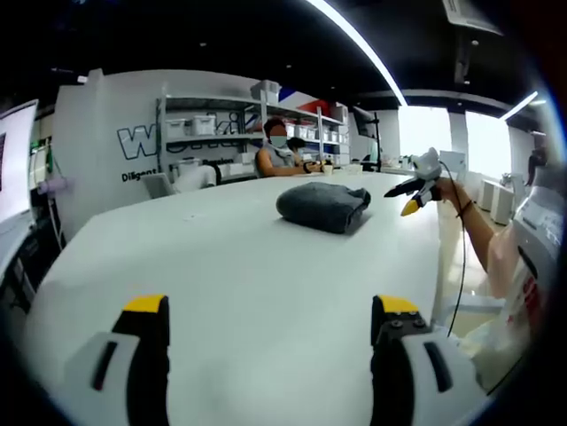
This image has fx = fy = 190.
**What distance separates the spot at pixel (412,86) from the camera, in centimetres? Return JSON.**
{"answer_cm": 297.7}

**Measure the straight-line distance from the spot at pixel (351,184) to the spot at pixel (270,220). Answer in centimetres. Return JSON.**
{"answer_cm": 65.9}

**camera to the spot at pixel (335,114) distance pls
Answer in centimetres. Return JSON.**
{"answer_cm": 466.5}

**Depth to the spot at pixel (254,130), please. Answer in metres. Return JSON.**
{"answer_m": 3.079}

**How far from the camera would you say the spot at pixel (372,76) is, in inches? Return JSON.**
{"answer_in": 120.2}

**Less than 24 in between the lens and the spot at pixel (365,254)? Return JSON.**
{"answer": true}

